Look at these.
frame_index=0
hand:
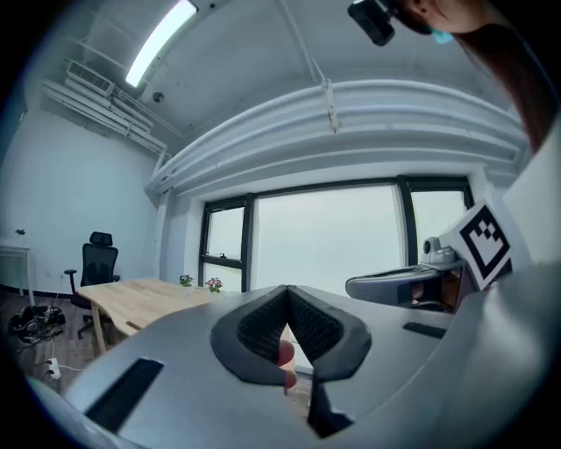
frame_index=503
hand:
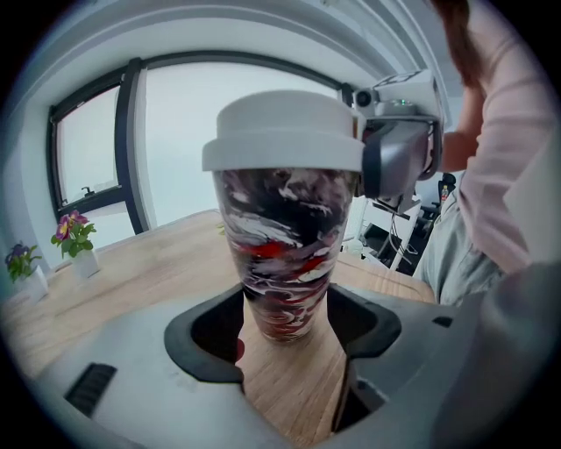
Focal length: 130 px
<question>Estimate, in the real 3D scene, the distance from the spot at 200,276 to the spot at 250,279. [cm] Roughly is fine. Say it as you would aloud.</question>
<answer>eighteen centimetres</answer>
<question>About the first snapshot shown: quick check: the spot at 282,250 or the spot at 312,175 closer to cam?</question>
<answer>the spot at 312,175</answer>
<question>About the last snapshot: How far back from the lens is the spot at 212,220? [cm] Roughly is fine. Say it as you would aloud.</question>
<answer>forty-six centimetres</answer>
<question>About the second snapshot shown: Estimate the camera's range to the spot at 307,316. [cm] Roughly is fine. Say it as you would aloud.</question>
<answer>nine centimetres</answer>
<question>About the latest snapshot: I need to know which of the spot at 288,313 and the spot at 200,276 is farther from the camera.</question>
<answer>the spot at 200,276</answer>
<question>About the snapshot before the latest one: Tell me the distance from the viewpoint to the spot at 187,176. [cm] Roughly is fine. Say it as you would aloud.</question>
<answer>one hundred forty-nine centimetres</answer>
